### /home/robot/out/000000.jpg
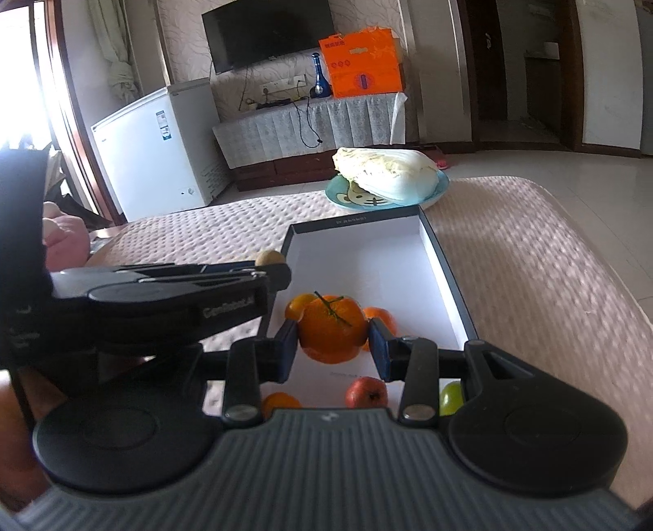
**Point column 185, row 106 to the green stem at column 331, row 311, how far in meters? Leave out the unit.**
2.00

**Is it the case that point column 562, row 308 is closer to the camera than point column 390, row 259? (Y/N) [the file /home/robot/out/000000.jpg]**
Y.

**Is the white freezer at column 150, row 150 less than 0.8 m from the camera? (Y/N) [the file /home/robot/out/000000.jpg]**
N.

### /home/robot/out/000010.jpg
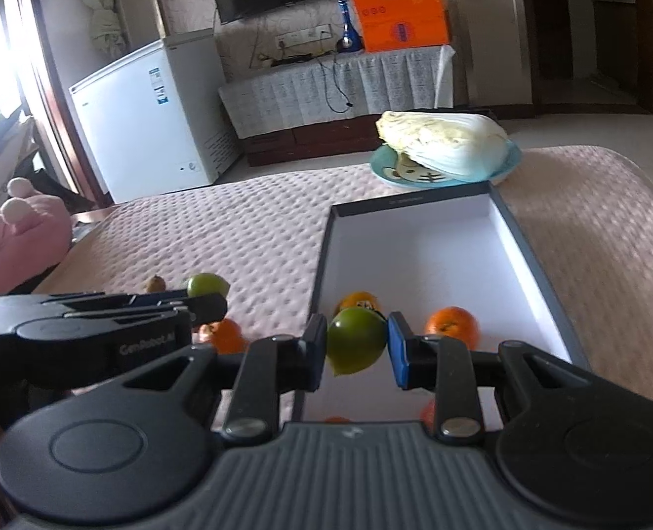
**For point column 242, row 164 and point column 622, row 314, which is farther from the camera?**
point column 242, row 164

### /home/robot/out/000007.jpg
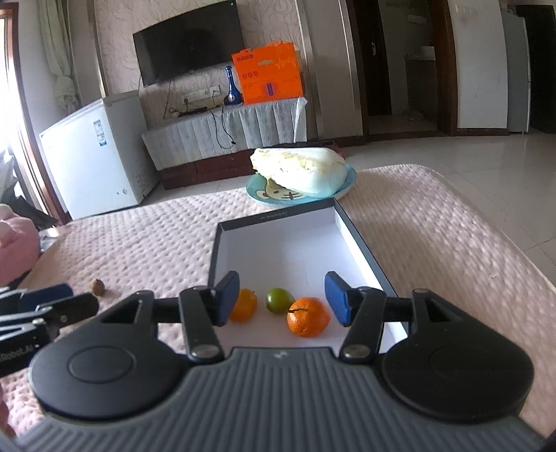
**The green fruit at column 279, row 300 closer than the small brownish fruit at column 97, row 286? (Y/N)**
Y.

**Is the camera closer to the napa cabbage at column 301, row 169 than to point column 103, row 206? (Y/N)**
Y.

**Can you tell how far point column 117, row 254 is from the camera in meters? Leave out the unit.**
0.41

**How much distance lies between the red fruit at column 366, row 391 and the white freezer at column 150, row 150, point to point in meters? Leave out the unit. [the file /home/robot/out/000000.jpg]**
2.06

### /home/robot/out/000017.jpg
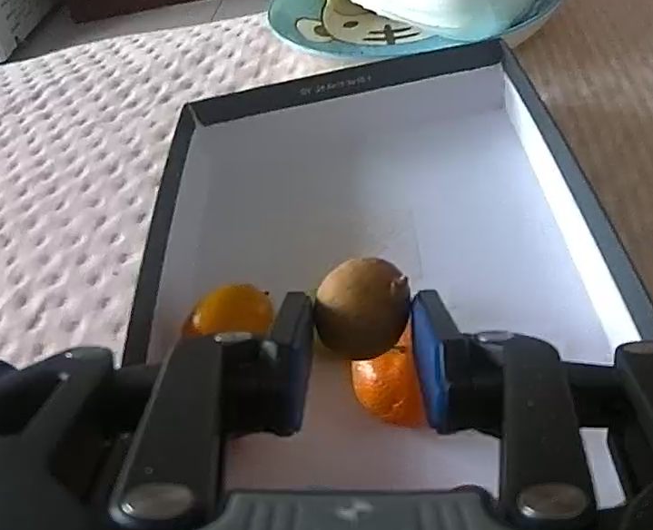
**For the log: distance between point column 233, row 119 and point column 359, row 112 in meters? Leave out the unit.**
0.07

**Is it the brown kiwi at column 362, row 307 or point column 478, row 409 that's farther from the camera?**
brown kiwi at column 362, row 307

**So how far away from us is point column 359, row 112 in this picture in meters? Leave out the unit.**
0.35

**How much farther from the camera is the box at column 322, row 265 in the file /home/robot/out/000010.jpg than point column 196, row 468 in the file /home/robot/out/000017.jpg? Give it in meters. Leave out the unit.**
0.25

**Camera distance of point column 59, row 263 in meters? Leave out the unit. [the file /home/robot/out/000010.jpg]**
0.54

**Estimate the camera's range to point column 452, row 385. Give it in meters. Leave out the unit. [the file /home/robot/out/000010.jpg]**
0.07

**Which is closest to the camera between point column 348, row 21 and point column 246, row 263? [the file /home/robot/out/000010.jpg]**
point column 246, row 263

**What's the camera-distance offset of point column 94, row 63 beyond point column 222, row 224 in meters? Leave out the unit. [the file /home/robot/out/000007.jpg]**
1.27

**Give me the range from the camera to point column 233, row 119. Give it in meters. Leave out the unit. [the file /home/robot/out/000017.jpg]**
0.35

